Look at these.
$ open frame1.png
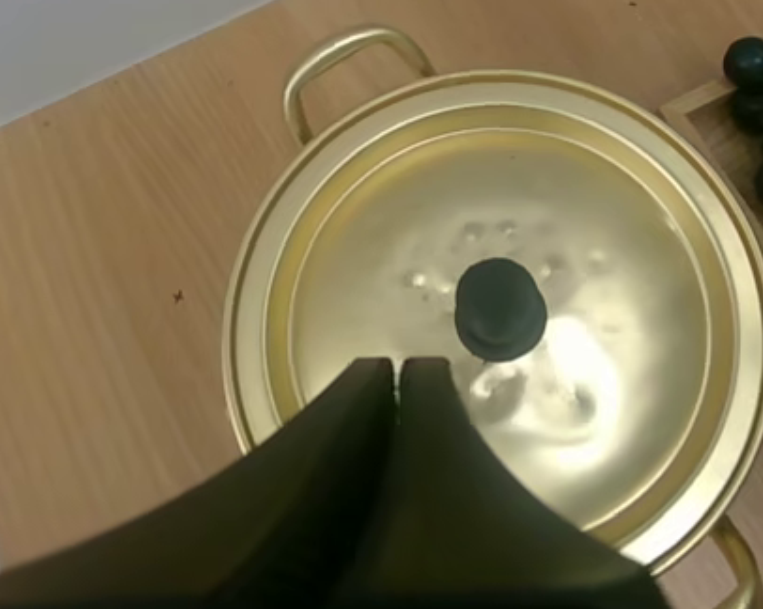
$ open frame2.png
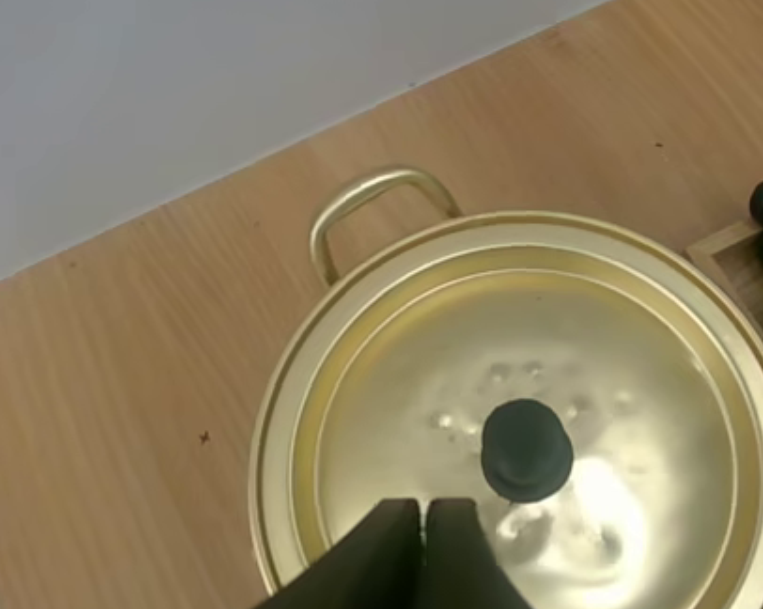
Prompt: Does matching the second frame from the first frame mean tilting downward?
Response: no

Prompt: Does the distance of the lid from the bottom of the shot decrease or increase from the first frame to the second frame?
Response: decrease

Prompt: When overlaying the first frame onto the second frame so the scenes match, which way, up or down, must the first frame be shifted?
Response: down

